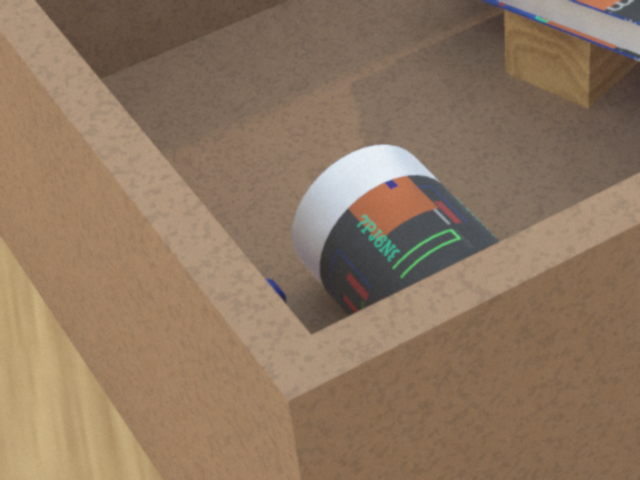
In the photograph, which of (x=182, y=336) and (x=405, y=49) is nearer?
(x=182, y=336)

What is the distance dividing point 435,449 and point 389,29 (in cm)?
25.8

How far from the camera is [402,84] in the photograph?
52.5 centimetres

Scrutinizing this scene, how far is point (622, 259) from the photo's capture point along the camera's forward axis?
0.308 meters

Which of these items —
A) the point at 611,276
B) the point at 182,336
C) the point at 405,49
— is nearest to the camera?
the point at 611,276

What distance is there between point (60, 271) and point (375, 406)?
6.13 inches

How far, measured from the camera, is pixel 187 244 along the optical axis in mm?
311

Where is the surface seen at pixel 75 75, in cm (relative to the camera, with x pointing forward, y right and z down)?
(35.2, -5.2, -3.5)

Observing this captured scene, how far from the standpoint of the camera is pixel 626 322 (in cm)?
32.1

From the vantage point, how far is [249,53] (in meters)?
0.544

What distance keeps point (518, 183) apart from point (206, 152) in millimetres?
97

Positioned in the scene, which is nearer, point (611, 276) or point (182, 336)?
point (611, 276)

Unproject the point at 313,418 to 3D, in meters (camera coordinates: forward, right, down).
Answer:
(0.287, -0.001, 0.031)

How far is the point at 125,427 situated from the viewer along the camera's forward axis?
1.433 ft

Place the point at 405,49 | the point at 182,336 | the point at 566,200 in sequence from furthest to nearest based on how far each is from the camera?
the point at 405,49, the point at 566,200, the point at 182,336

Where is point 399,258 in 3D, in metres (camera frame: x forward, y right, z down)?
(0.412, 0.020, 0.005)

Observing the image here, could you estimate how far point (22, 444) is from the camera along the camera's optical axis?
0.436 metres

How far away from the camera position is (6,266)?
0.486 m

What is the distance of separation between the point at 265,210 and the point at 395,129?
52 millimetres

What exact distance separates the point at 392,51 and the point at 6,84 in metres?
0.182

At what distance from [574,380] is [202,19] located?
0.861 feet

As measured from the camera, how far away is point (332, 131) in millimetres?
512
